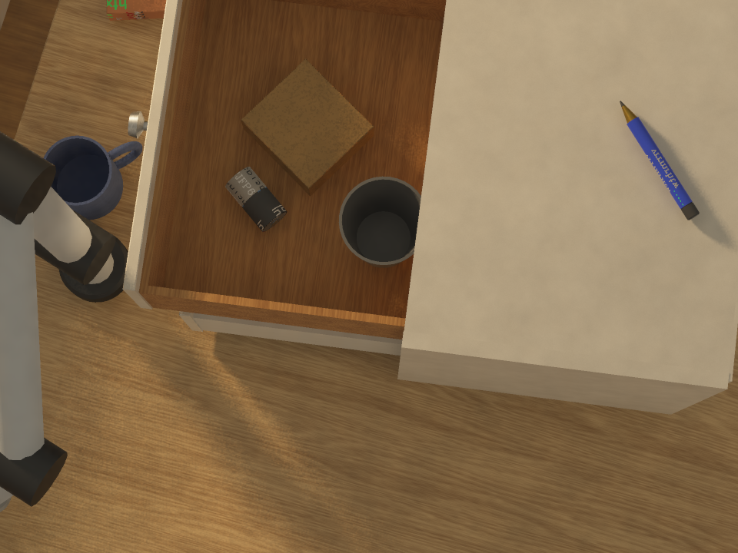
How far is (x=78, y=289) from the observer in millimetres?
1998

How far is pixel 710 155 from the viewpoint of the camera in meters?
1.719

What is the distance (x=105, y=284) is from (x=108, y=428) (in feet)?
0.528

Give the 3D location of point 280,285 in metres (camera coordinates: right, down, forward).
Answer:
(-0.091, 0.009, 1.857)

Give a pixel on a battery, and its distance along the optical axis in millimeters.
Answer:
(256, 199), 1837 millimeters

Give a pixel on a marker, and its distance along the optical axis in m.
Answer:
(659, 163), 1.705 m

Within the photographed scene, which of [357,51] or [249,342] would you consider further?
[249,342]

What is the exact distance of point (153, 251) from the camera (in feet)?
5.752

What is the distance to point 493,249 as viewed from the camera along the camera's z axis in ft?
5.600

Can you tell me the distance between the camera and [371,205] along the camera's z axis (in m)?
1.838

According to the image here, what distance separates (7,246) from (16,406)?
0.170m

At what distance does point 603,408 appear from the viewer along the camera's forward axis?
6.598 feet

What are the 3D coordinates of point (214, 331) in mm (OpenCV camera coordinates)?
(-172, 61, 2006)

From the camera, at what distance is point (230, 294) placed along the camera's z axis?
1856mm

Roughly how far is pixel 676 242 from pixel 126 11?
2.355ft

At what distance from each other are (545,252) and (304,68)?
33.2 centimetres

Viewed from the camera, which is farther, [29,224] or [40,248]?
[40,248]

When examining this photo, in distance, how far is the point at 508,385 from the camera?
192.7 cm

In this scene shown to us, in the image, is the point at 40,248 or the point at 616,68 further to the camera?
the point at 40,248
